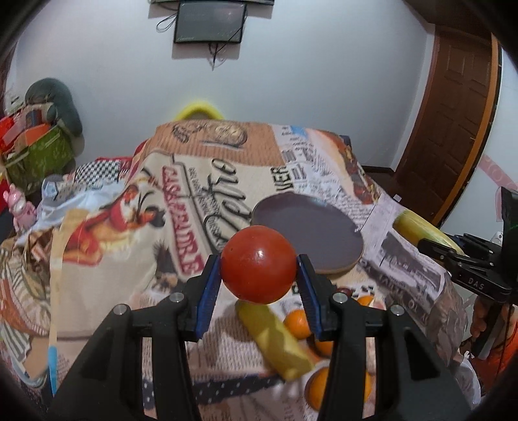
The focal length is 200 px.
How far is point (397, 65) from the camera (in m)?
1.14
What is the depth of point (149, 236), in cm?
25.7
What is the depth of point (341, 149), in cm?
60.7
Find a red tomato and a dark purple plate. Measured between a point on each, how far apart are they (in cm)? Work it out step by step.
Red tomato: pixel (258, 257), depth ≈ 10.2 cm
Dark purple plate: pixel (319, 231), depth ≈ 33.9 cm
Offset across the image ≈ 10.7 cm
Depth offset = 33.9 - 10.2 = 23.7 cm
Distance = sqrt(offset across the image^2 + depth offset^2) = sqrt(10.7^2 + 23.7^2) = 26.0 cm
